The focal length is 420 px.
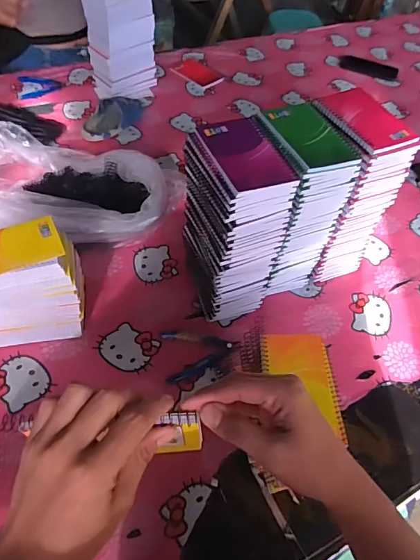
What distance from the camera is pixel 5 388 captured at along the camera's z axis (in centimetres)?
61.5

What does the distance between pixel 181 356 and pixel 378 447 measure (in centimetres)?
30.9

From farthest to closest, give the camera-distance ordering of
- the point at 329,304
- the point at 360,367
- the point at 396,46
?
the point at 396,46 > the point at 329,304 > the point at 360,367

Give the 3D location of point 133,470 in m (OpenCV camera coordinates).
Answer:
(-0.052, 0.132, 0.300)

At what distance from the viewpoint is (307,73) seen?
4.003 feet

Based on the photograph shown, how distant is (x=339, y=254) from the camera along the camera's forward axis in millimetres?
704

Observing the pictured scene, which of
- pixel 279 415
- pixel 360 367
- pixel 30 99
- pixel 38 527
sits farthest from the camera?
pixel 30 99

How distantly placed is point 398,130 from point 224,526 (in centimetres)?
55.4

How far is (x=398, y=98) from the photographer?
118.3 cm

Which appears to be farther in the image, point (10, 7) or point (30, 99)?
point (30, 99)

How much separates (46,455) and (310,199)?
0.407 m

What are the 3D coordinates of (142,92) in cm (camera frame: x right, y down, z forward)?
(-17.7, -49.4, 109.9)

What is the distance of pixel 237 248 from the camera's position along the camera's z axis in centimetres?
53.9

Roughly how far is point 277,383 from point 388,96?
1.163 metres

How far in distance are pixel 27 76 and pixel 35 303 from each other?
2.683 feet

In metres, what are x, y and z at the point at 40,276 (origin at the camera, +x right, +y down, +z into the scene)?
(-0.211, -0.005, 0.539)

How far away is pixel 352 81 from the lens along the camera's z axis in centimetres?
119.8

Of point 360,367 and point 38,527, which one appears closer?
point 38,527

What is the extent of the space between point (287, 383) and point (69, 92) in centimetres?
104.6

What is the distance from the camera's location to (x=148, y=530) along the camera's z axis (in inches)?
20.36

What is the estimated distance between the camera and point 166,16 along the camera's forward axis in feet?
7.567

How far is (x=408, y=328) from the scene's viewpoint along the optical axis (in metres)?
0.701

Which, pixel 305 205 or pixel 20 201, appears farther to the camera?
pixel 20 201
